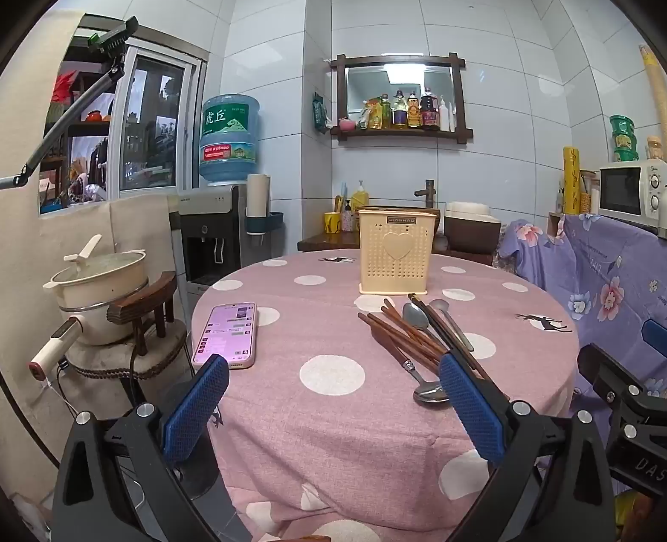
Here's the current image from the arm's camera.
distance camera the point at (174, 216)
98.1 cm
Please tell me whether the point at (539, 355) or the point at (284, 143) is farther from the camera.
The point at (284, 143)
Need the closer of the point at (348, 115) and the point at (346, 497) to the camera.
The point at (346, 497)
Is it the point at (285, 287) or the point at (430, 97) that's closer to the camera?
The point at (285, 287)
